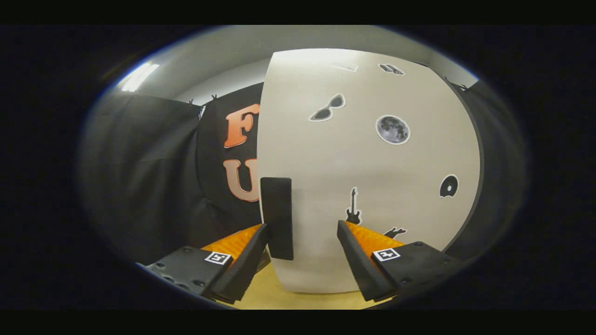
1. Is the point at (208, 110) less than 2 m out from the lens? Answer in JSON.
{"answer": true}
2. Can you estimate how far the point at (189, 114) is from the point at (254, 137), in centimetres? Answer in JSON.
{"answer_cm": 74.1}
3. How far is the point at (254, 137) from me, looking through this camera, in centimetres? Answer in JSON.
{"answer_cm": 90.4}
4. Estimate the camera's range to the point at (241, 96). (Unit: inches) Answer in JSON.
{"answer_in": 37.5}
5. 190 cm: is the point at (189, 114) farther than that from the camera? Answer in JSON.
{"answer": false}
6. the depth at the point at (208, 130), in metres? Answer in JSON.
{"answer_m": 1.027}
